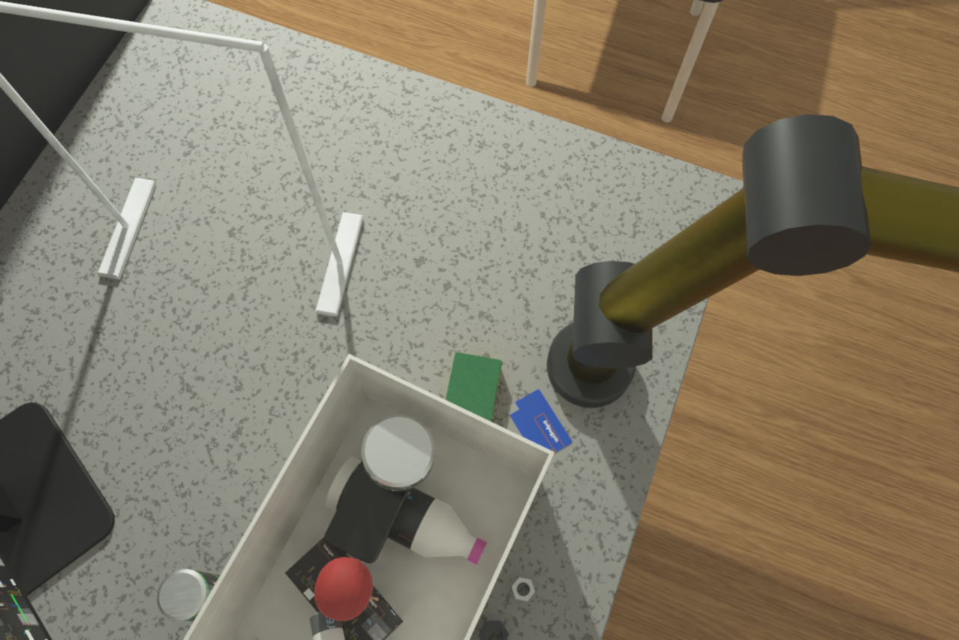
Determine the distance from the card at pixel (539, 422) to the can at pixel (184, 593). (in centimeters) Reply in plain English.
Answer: Taking depth into account, the card at pixel (539, 422) and the can at pixel (184, 593) are 47.5 cm apart.
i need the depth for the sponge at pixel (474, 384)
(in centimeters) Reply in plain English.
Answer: The distance from the camera to the sponge at pixel (474, 384) comes out to 102.9 cm.
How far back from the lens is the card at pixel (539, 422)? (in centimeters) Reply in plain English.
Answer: The depth of the card at pixel (539, 422) is 104.5 cm.
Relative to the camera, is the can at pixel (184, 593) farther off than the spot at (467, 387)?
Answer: no
